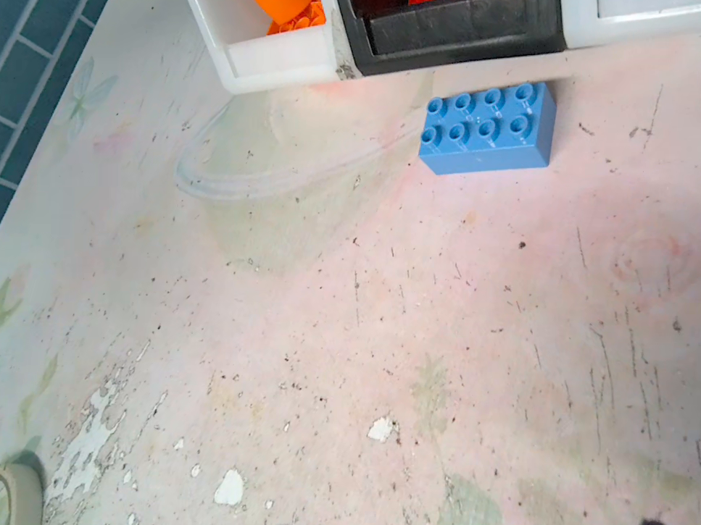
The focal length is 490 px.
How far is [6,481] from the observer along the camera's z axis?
15.82 inches

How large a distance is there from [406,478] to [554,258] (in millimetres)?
114

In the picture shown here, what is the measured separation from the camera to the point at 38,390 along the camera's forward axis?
0.449m

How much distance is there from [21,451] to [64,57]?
0.468m

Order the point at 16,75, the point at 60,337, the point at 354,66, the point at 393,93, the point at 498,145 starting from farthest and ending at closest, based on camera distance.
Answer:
1. the point at 16,75
2. the point at 60,337
3. the point at 393,93
4. the point at 354,66
5. the point at 498,145

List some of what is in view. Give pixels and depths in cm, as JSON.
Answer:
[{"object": "blue brick", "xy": [483, 129], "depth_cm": 22.8}]

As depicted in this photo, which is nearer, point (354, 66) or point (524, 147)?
point (524, 147)

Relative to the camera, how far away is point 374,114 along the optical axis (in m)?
0.312

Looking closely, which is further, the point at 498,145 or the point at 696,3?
the point at 498,145

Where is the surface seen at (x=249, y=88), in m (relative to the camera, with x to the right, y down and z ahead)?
(-0.064, -0.110, 0.355)

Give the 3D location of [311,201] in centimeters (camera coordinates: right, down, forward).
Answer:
(-2.1, -3.6, 32.2)

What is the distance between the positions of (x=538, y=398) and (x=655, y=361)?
4.8 cm

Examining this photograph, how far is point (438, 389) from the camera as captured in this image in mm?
222

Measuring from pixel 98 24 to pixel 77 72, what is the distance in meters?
0.062

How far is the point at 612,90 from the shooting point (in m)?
0.214

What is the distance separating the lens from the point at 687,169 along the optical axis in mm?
181

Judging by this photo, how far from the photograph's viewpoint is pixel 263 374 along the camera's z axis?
0.297 meters

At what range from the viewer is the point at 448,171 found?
0.841 ft
